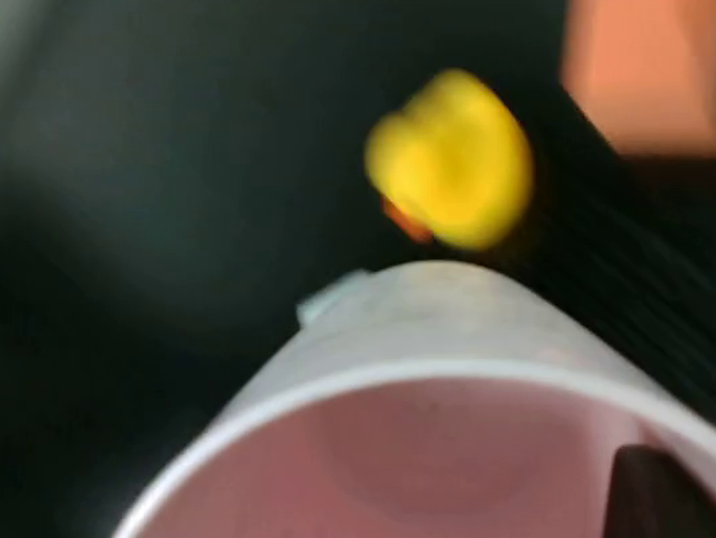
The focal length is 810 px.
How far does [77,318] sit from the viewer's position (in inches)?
18.35

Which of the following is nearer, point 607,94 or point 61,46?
point 607,94

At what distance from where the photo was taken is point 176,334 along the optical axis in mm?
424

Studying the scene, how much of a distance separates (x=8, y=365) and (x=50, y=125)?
5.97 inches

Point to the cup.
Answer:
(439,447)

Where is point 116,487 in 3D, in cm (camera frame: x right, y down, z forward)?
(-12.6, 11.4, 42.2)

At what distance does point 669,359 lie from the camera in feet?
0.955

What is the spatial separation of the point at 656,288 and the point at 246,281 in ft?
0.648

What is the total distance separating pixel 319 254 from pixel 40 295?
0.200 meters

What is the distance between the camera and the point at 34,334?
482 mm

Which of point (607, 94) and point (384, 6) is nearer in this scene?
point (607, 94)

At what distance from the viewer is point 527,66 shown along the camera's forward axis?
0.349m

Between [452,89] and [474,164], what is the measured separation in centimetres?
5.9

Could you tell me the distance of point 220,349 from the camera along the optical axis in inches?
15.99

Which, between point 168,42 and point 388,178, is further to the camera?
point 168,42

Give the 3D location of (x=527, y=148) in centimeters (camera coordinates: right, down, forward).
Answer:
(7.0, -5.0, 33.8)

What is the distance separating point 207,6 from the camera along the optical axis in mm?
463

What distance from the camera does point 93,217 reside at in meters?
0.477
